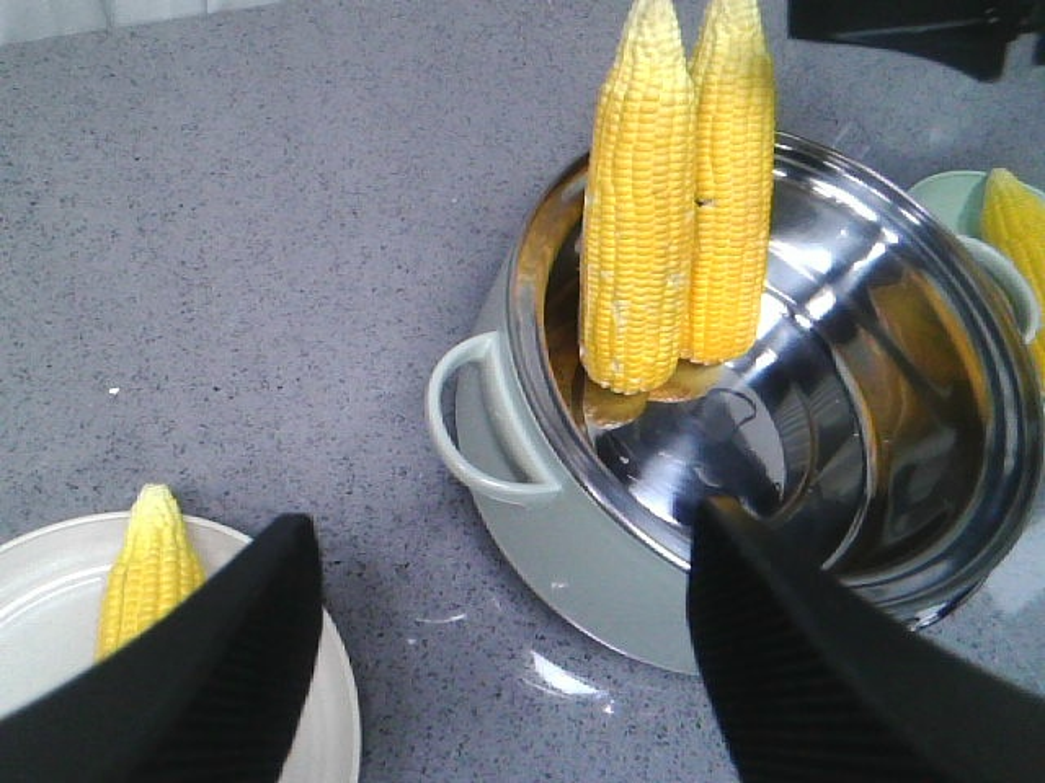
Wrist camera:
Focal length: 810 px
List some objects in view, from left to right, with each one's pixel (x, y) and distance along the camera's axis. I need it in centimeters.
1. white plate: [51, 578], 35.1 cm
2. yellow corn cob: [157, 566], 33.4 cm
3. yellow corn cob: [637, 238], 33.8 cm
4. yellow corn cob: [730, 66], 33.5 cm
5. silver metal pot: [882, 416], 40.5 cm
6. light green bowl: [954, 198], 58.7 cm
7. yellow corn cob: [1013, 216], 55.7 cm

